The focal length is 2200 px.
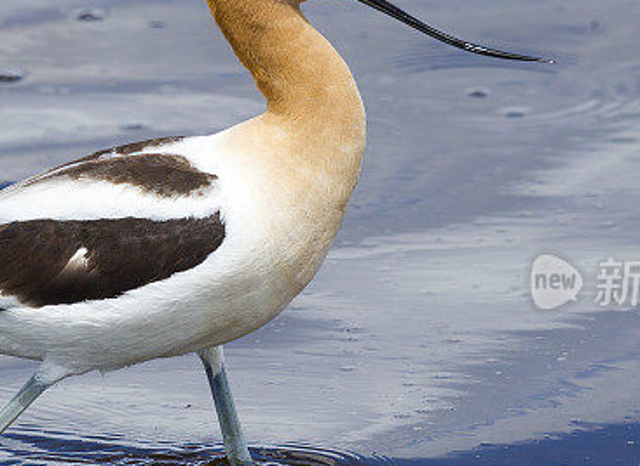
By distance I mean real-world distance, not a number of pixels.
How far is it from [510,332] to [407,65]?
10.4 ft

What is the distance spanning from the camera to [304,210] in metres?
6.84

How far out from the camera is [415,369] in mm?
8266

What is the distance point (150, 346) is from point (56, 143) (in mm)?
3692

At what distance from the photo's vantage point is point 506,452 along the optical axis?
752cm

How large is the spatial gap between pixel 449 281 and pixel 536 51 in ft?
8.97

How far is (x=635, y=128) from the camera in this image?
10.6m

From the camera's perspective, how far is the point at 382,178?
10156 mm

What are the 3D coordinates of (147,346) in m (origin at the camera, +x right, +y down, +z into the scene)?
(-0.54, 0.36, 6.92)

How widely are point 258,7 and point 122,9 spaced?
16.1 feet

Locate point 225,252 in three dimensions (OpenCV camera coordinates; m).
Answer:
(-0.29, 0.06, 6.72)

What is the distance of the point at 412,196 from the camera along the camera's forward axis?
9973 mm

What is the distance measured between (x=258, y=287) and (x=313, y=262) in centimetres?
22

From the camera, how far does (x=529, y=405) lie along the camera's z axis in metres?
7.93

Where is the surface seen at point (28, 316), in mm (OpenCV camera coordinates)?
(-918, 264, 6910)

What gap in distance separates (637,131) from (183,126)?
2161 millimetres

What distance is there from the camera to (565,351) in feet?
27.7

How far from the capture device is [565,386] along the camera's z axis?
26.7 feet
